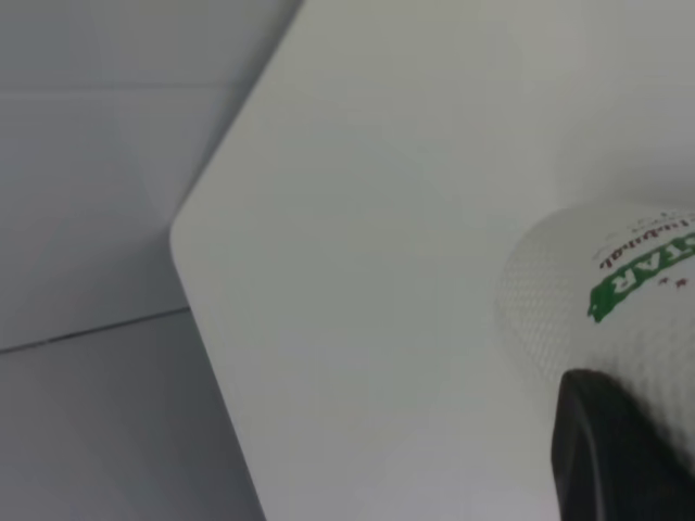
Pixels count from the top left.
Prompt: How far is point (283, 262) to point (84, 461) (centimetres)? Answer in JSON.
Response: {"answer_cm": 32.4}

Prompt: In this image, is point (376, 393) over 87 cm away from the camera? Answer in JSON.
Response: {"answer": false}

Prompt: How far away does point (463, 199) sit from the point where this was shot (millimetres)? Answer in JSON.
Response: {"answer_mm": 318}

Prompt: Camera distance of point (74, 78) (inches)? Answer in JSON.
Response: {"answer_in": 16.5}

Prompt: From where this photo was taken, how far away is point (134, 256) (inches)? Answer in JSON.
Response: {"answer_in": 24.7}

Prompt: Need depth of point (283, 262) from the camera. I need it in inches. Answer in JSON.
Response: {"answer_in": 17.9}

